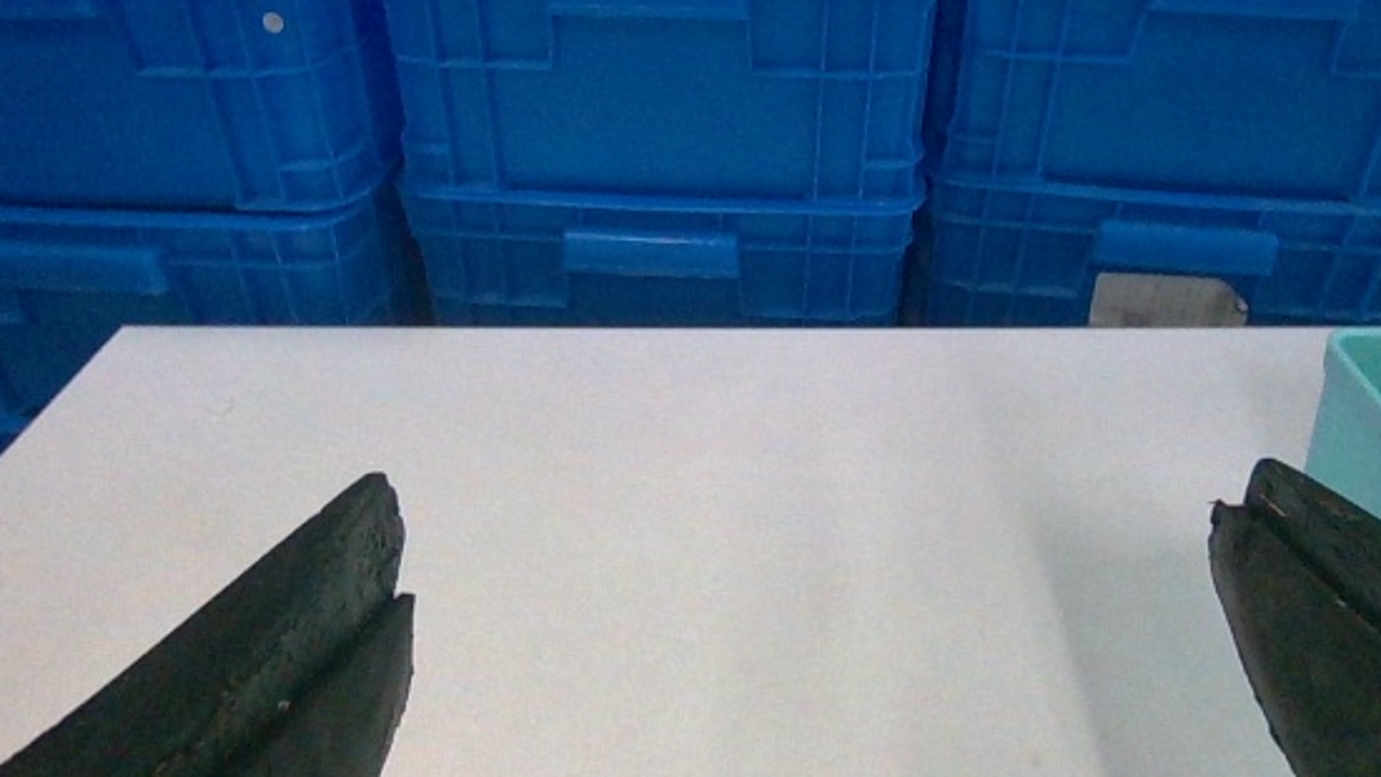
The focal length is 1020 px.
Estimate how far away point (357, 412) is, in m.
0.510
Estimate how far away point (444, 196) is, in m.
0.597
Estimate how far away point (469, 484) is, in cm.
46.7
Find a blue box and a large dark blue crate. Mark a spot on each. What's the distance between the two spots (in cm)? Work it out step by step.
Blue box: at (730, 51), depth ≈ 54.4 cm
Large dark blue crate: at (1226, 58), depth ≈ 56.6 cm
Offset in the image plane ≈ 27.9 cm
Depth offset = 56.6 − 54.4 = 2.2 cm
Distance = √(offset in the image plane² + depth offset²) = √(27.9² + 2.2²) = 28.0 cm
